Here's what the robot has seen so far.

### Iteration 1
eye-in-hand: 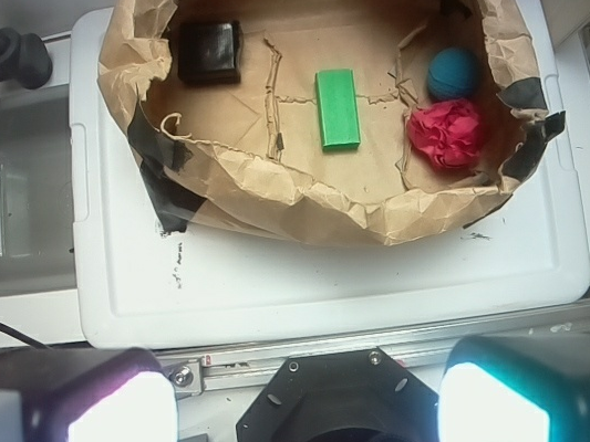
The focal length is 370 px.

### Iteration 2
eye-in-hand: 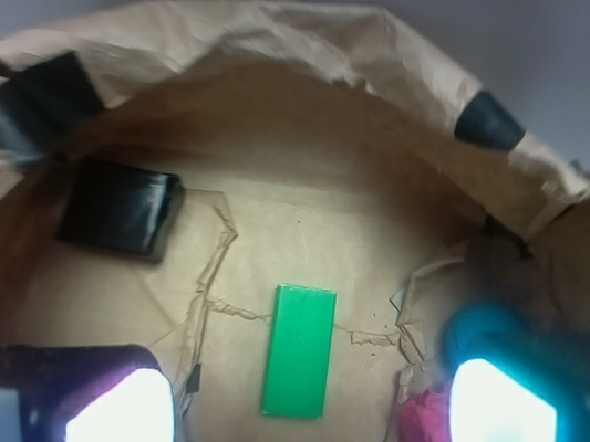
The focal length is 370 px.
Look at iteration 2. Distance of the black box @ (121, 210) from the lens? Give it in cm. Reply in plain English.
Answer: Approximately 17.8cm.
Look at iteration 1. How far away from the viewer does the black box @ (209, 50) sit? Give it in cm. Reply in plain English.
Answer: Maybe 29.1cm.
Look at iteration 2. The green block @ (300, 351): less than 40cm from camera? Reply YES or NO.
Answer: YES
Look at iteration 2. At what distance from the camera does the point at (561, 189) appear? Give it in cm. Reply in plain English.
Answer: The point at (561, 189) sits about 10.9cm away.
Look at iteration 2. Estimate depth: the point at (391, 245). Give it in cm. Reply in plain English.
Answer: The point at (391, 245) sits about 19.8cm away.
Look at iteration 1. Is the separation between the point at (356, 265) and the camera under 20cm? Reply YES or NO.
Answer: NO
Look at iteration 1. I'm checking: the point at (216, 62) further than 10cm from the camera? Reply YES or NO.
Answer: YES
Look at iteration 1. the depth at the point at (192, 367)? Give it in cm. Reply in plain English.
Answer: The depth is 27.3cm.
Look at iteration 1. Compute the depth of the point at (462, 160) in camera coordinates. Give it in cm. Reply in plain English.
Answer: 26.7cm or so.
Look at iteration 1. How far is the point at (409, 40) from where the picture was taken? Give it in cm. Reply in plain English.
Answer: 29.7cm.
